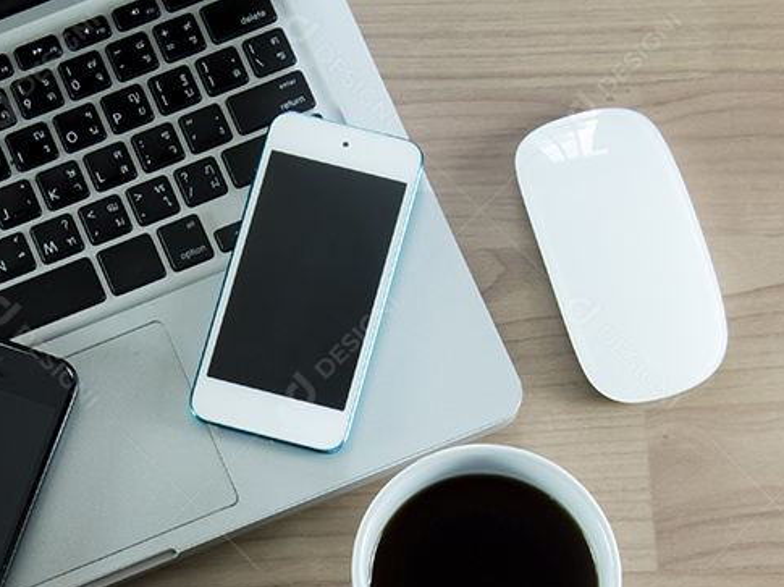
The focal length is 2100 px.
The distance separating the white coffee mug at [605, 557] and the white smartphone at [306, 283] is roughly 15.0 cm.
The distance separating the spot at pixel [739, 280] and the white wireless mouse at [623, 254] is roughly 5.1 cm.
The distance separating the spot at pixel [75, 109] and the spot at pixel [602, 257] is roughly 20.7 cm.
